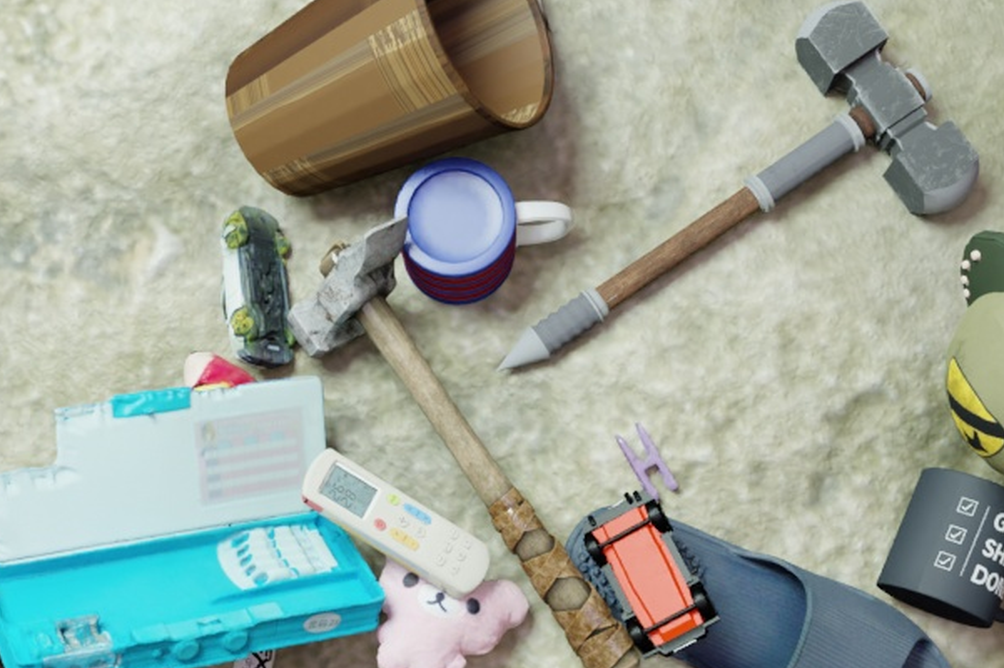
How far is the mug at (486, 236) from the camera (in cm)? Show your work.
Endpoints: (394, 211), (570, 211)
Physical size ≈ 11.2 cm
Size in the image = 570 − 394 = 176 px
Focal length ≈ 1530 px
Distance = focal length × physical size ÷ size in the image = 1530 × 11.2 ÷ 176 = 97.4 cm
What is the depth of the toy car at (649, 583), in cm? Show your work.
Endpoints: (625, 497), (701, 637)
Physical size ≈ 9.4 cm
Size in the image = √((701 − 625)² + (637 − 497)²) = 159 px
Distance = focal length × physical size ÷ size in the image = 1530 × 9.4 ÷ 159 = 90.5 cm
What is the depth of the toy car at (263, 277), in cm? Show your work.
Endpoints: (252, 206), (261, 368)
Physical size ≈ 10.6 cm
Size in the image = √((261 − 252)² + (368 − 206)²) = 162 px
Distance = focal length × physical size ÷ size in the image = 1530 × 10.6 ÷ 162 = 100.1 cm
